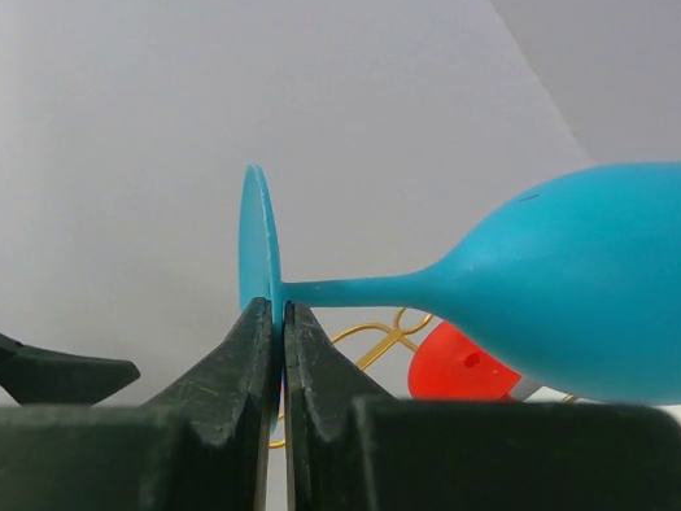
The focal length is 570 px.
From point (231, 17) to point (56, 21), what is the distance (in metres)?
0.164

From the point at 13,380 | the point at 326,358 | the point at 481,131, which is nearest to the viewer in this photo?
the point at 326,358

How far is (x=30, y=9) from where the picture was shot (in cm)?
48.9

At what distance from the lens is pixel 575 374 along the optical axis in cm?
16.2

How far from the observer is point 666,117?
1.717ft

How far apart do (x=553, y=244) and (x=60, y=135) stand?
0.505m

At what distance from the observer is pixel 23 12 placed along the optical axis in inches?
19.24

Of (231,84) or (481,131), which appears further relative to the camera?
(481,131)

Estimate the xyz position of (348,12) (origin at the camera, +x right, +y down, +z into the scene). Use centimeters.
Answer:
(0.7, -24.2, 55.5)

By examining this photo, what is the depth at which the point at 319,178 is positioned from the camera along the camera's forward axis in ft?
1.959

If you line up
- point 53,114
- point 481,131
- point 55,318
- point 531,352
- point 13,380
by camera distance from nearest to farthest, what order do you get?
point 531,352, point 13,380, point 53,114, point 55,318, point 481,131

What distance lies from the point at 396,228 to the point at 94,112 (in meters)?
0.338

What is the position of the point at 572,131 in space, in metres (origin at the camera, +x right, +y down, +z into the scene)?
(0.259, -0.139, 0.651)

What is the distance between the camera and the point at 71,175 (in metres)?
0.535

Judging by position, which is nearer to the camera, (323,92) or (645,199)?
(645,199)

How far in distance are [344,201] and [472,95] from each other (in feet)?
0.582

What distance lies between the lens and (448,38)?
586mm

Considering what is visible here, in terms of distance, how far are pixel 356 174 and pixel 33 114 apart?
0.329 meters

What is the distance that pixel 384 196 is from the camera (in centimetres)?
62.0

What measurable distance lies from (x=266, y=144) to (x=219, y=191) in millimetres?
68

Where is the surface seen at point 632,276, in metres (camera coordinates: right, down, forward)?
(0.075, 0.005, 0.152)

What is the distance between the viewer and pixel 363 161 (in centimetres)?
60.3
